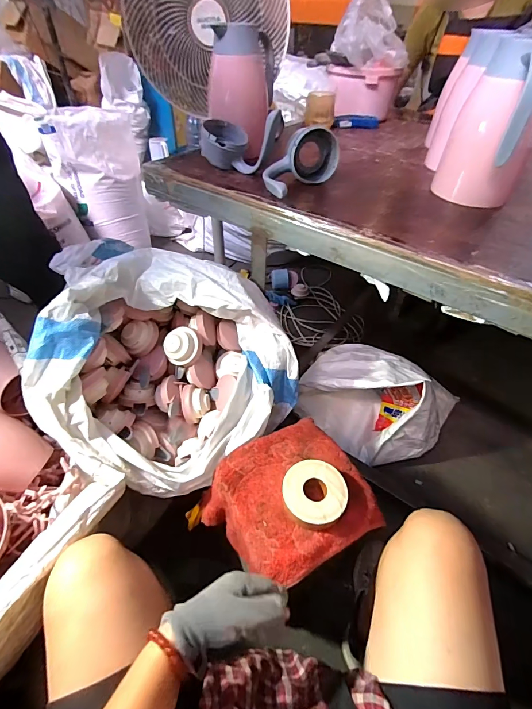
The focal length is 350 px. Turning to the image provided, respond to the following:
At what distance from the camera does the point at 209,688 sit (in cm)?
42.7

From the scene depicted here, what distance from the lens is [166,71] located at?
2.658 feet

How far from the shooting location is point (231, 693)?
43.1 cm

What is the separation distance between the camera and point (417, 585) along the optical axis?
434 mm

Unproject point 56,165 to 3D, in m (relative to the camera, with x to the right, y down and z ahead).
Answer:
(-0.940, -0.849, 1.558)

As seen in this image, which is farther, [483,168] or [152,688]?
[483,168]

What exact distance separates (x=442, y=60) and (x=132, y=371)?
1596mm

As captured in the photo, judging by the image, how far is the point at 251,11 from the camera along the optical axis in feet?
2.48

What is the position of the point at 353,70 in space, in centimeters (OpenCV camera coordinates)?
(25.0, -80.8, 98.9)

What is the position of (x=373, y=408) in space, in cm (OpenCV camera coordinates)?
(34.5, 17.2, 111.1)

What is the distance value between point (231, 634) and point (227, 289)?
1.725ft

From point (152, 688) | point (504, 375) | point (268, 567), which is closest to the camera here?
point (152, 688)

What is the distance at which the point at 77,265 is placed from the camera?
70.4cm

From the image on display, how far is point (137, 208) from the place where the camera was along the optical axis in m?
1.81

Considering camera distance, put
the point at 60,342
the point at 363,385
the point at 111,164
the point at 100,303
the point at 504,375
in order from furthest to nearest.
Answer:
the point at 111,164 > the point at 504,375 > the point at 363,385 > the point at 100,303 > the point at 60,342

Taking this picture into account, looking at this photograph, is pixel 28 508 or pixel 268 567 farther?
pixel 28 508

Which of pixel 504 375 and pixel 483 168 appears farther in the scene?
pixel 504 375

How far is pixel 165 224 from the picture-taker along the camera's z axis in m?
2.06

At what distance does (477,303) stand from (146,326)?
0.63 m

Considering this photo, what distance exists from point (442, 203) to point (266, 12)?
0.58 m

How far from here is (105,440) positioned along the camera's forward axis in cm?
59.8

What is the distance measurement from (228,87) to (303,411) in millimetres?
809

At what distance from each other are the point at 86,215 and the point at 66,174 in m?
0.18
